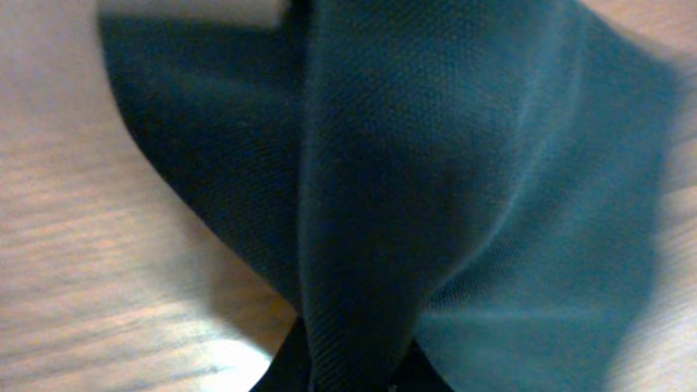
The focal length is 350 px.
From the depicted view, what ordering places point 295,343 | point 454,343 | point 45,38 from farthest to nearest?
1. point 454,343
2. point 45,38
3. point 295,343

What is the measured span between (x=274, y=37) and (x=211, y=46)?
26 millimetres

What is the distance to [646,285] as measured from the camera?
204 mm

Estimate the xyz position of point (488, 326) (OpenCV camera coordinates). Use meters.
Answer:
(0.070, 0.066, 0.180)

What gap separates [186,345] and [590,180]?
0.217 m

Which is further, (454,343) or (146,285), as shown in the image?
(454,343)

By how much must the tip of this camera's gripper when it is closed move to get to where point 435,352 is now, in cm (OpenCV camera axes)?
(4.3, 4.3, 8.0)

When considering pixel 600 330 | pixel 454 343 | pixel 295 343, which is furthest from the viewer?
pixel 600 330

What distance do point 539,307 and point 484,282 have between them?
4.0 cm

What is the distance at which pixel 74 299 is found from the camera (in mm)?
139

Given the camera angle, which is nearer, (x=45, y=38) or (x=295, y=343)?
(x=295, y=343)

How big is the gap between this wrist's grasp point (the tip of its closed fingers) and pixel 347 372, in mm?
26

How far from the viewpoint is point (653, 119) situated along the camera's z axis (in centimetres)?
19.7

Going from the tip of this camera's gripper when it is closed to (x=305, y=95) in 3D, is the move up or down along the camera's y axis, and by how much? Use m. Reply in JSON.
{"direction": "up", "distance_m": 0.074}

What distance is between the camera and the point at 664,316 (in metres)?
0.207

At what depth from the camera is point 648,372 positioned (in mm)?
208

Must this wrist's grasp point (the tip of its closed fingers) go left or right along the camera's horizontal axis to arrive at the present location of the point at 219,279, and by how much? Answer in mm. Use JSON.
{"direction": "left", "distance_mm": 55}

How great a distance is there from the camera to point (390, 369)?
0.062m

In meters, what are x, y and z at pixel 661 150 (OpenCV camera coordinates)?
(0.178, -0.026, 0.200)

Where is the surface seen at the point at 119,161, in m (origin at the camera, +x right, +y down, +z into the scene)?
(-0.092, -0.014, 0.139)

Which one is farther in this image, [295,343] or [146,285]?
[146,285]

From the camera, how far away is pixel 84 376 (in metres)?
0.141

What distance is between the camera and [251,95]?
14.3 cm

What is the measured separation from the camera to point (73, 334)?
139 mm

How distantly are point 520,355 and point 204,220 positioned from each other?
0.175 m

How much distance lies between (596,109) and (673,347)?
15.2 cm

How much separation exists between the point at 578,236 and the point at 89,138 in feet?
0.777
